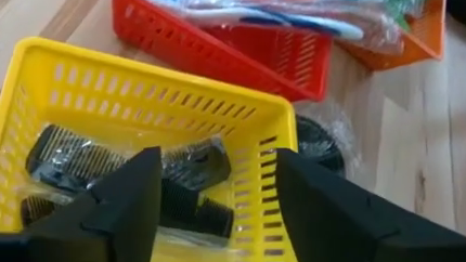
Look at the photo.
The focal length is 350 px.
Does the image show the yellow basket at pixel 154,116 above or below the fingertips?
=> above
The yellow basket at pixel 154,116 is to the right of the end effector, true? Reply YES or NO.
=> NO
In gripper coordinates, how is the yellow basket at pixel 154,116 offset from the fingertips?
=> left: 3.2 centimetres, down: 2.2 centimetres and forward: 10.4 centimetres
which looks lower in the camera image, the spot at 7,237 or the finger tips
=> the spot at 7,237
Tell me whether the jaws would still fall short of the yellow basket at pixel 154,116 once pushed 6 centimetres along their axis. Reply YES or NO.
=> YES
